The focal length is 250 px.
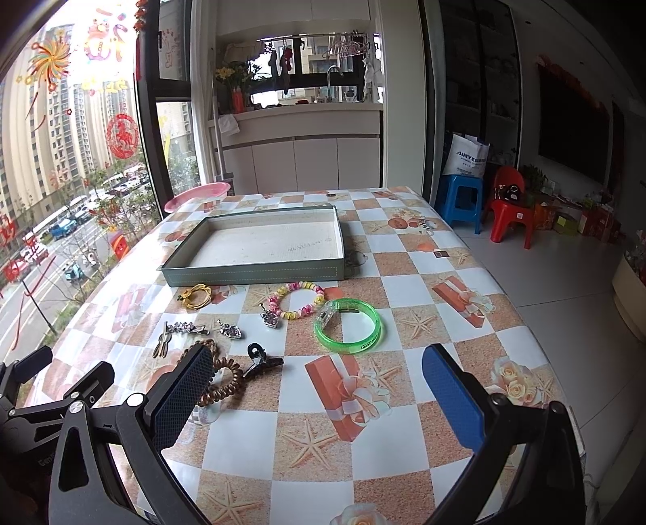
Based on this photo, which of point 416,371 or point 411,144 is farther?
point 411,144

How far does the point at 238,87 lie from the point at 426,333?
1894 millimetres

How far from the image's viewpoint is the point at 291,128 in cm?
140.7

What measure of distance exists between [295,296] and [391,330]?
13.4 cm

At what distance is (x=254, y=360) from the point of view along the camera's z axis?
0.231 m

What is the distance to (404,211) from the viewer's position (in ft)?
1.756

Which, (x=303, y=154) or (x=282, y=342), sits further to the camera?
(x=303, y=154)

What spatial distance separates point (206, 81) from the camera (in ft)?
3.893

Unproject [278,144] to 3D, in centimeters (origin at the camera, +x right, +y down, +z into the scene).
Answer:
(-25.4, -87.5, 147.9)

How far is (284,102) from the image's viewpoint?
1704 millimetres

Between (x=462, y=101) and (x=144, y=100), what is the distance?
86.77 inches

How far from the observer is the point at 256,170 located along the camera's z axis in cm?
159.3

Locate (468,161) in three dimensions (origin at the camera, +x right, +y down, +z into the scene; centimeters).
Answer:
(103.3, -77.8, 132.5)

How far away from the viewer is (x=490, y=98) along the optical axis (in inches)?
49.04

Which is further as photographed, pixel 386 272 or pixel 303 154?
pixel 303 154

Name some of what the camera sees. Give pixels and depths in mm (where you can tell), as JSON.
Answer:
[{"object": "yellow hair tie", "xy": [195, 296]}, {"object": "green bangle", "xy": [348, 326]}, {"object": "beaded bracelet", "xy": [301, 300]}, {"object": "blue stool", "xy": [464, 202], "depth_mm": 1577}, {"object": "brown coil tie", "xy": [224, 381]}, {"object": "empty grey tray", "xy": [257, 274], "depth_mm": 347}]

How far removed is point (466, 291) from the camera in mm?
310

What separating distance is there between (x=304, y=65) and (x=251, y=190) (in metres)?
1.240
